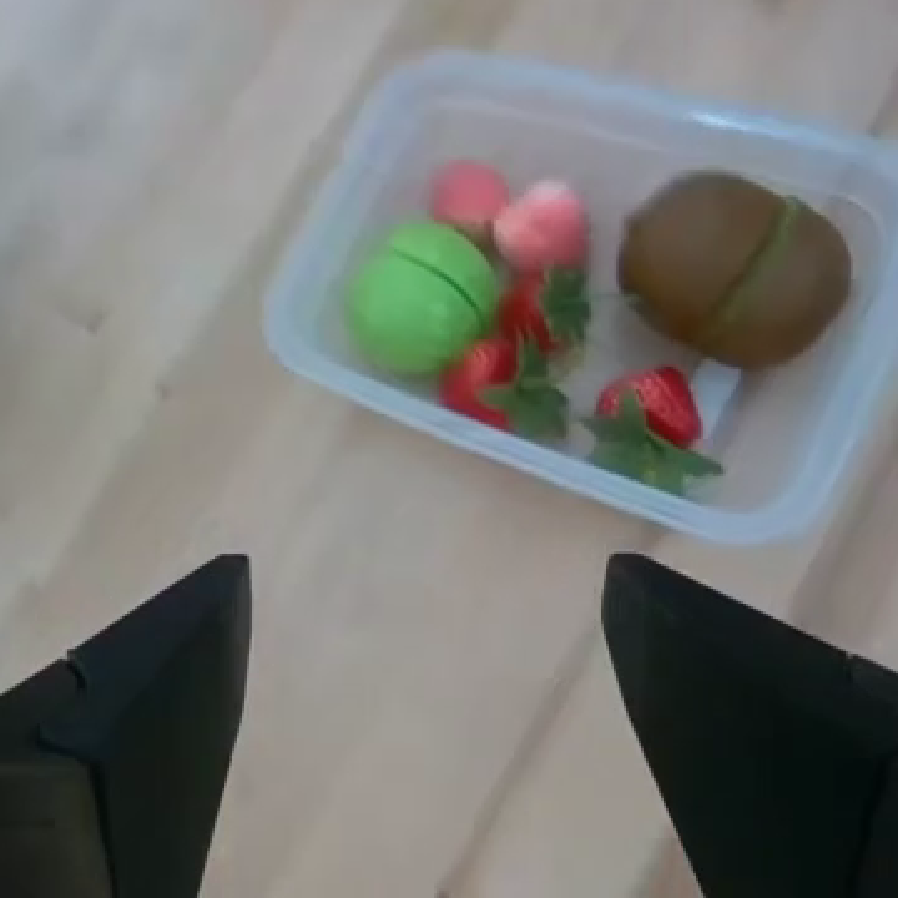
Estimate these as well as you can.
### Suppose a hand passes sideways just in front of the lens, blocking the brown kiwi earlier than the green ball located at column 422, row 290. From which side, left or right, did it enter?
right

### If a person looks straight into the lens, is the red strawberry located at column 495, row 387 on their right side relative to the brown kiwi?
yes

